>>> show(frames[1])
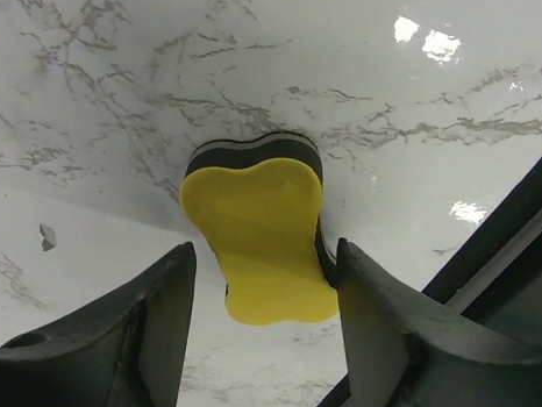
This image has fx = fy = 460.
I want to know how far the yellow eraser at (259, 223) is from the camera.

Close to 5 in.

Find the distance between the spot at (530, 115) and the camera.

5 in or so.

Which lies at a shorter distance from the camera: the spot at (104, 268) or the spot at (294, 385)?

Going with the spot at (104, 268).

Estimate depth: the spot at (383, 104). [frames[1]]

5 in from the camera.

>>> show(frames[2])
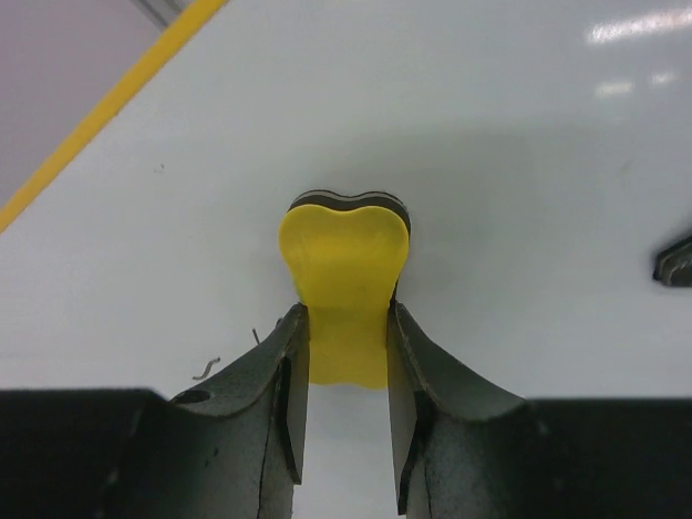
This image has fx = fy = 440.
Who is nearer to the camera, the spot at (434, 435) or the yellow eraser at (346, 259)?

The spot at (434, 435), by the look of it.

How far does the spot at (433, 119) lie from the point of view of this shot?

Its depth is about 5 in.

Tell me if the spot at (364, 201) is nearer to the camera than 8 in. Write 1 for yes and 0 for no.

1

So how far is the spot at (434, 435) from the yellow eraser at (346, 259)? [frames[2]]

About 3 in apart.

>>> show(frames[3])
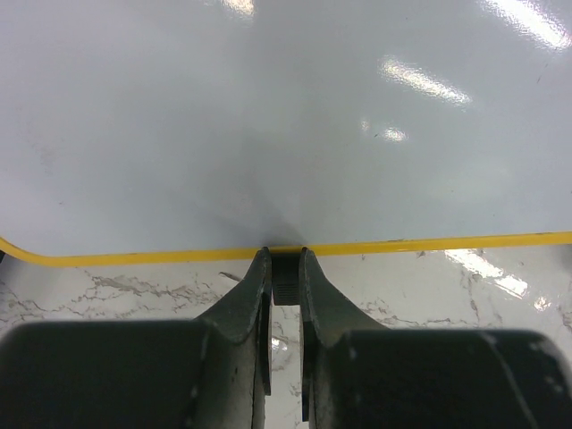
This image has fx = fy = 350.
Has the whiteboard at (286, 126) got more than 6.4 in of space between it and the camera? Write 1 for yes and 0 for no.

0

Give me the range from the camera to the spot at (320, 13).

Roughly 4 in.

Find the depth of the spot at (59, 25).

Around 4 in.

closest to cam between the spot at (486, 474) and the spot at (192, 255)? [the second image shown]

That's the spot at (486, 474).

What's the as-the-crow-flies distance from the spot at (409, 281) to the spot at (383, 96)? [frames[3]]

Straight line: 4 in.

